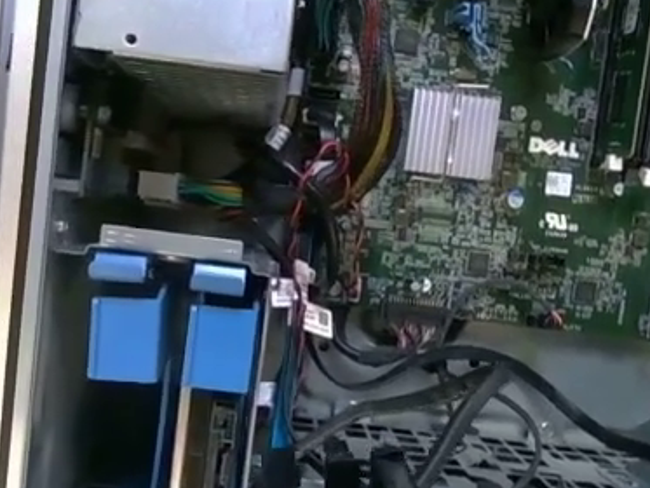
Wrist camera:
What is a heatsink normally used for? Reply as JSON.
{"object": "heatsink", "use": "drawing heat away from a chip"}
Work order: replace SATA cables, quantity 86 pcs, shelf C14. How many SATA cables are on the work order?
The work order lists 86 pcs of SATA cables.
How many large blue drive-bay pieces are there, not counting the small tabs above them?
Two large pieces
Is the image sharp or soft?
The image is rather soft, with fine details blurred.
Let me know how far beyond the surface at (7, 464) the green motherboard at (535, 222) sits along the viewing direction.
6 inches
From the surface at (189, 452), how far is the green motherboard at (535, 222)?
9 inches
